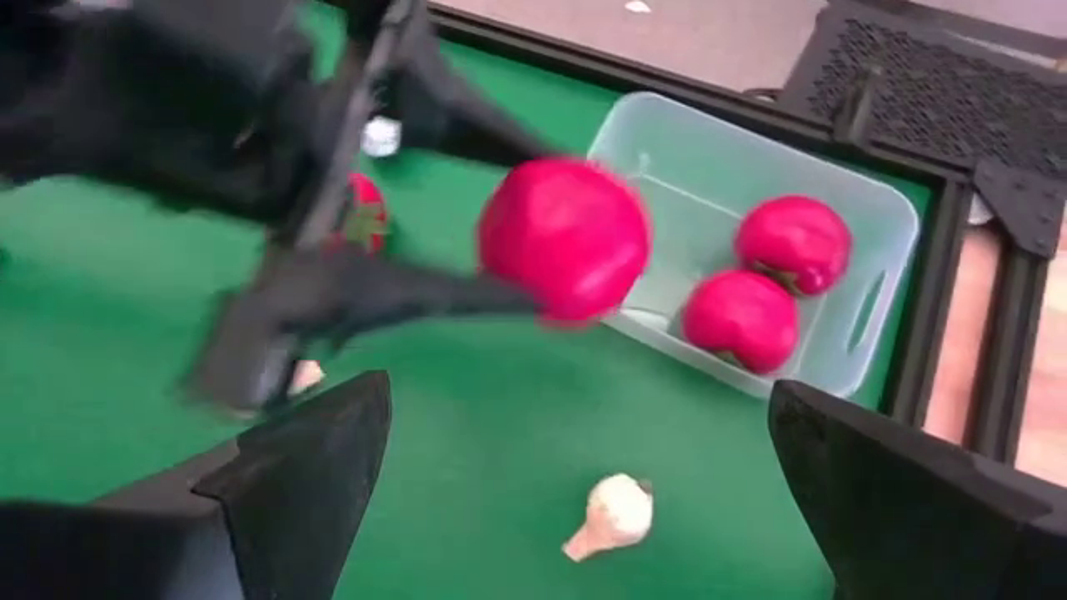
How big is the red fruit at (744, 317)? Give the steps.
Real size ≈ 6.6 cm
Edge pixels: (692, 294), (795, 340)
Apparent size = √((795 - 692)² + (340 - 294)²) = 113 px
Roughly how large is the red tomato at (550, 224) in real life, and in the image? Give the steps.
Real size ≈ 6.3 cm
Edge pixels: (498, 187), (632, 284)
Apparent size = √((632 - 498)² + (284 - 187)²) = 165 px
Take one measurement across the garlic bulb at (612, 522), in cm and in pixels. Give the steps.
Real size ≈ 3.6 cm
Edge pixels: (587, 510), (642, 537)
Apparent size = √((642 - 587)² + (537 - 510)²) = 61 px
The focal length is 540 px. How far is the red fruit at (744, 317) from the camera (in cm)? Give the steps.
Depth = focal length · real size / apparent size = 540 · 6.6 / 113 = 31.5 cm
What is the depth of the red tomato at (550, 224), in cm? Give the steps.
Depth = focal length · real size / apparent size = 540 · 6.3 / 165 = 20.6 cm
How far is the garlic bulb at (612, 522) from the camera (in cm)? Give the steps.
Depth = focal length · real size / apparent size = 540 · 3.6 / 61 = 31.9 cm
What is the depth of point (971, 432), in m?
0.347
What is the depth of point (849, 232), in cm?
33.7
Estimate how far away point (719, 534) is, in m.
0.346
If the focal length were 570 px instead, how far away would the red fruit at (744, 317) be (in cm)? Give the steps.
Depth = focal length · real size / apparent size = 570 · 6.6 / 113 = 33.3 cm
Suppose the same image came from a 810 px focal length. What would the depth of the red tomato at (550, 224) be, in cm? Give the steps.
Depth = focal length · real size / apparent size = 810 · 6.3 / 165 = 30.9 cm
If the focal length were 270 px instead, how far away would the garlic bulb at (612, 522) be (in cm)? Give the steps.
Depth = focal length · real size / apparent size = 270 · 3.6 / 61 = 15.9 cm
